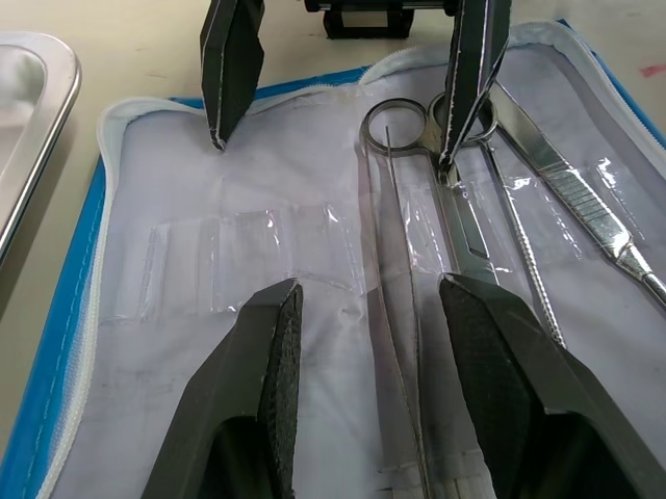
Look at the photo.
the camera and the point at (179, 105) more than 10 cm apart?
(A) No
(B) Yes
B
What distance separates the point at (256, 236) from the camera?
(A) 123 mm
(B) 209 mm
A
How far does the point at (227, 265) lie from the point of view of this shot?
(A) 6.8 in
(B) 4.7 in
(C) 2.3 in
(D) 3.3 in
B
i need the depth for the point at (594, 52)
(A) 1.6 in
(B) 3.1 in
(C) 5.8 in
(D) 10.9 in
C
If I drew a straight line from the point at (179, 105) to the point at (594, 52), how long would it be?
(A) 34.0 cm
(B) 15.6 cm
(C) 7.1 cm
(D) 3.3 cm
B
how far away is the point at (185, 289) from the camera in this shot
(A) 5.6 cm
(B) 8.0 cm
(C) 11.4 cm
C
